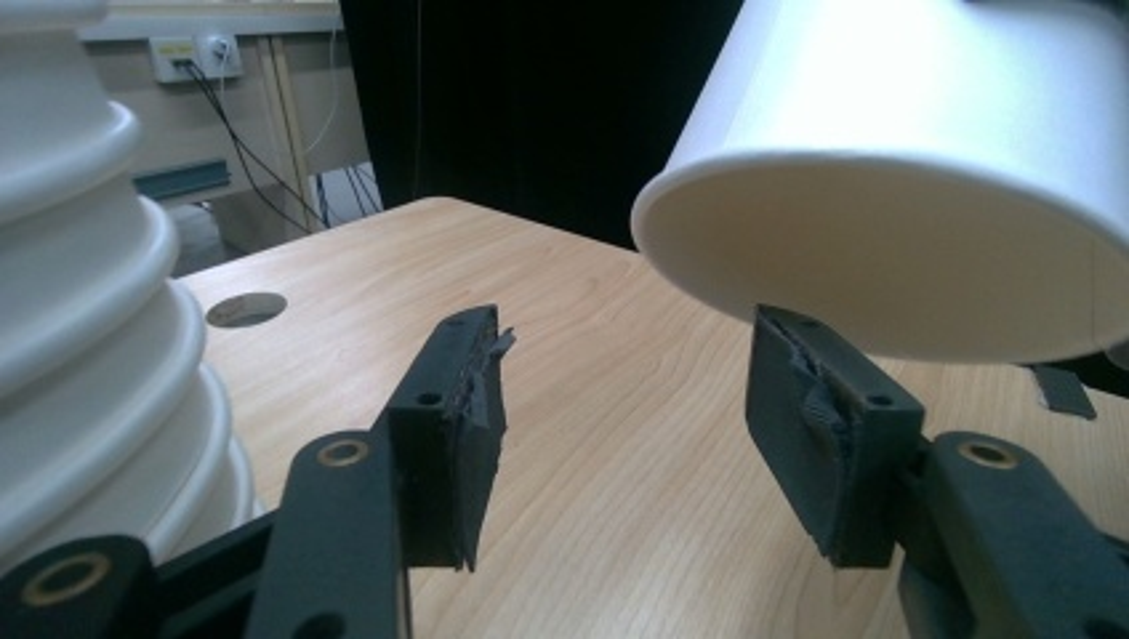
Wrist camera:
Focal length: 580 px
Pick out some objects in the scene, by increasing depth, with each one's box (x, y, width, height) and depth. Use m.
white power socket: [149, 35, 93, 48], 1.271 m
black curtain: [341, 0, 399, 248], 1.272 m

